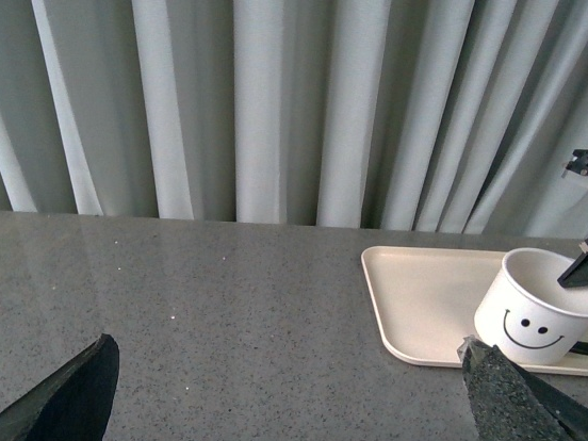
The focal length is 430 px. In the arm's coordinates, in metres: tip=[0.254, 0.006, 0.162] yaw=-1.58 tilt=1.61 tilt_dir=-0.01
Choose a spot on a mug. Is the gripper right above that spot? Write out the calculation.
Mug: at (532, 316)
Where the gripper would land: below the picture
Error right in the picture ≈ 0.263 m
Error up in the picture ≈ 0.248 m
Picture right, in the arm's axes = (cos(yaw), sin(yaw)) = (cos(-1.58), sin(-1.58)) = (-0.009, -1.000)
Picture up, in the arm's axes = (-sin(yaw), cos(yaw)) = (1.000, -0.009)
Move = error right × picture right + error up × picture up = 0.263 × (-0.009, -1.000) + 0.248 × (1.000, -0.009) = (0.246, -0.265) m
Goal = tip + move = (0.254, 0.006) + (0.246, -0.265) = (0.500, -0.259) m
Length of the move = √(0.246² + (-0.265)²) = 0.362 m
Lined up (within 0.02 m)? 0.362 ≥ 0.02, so no
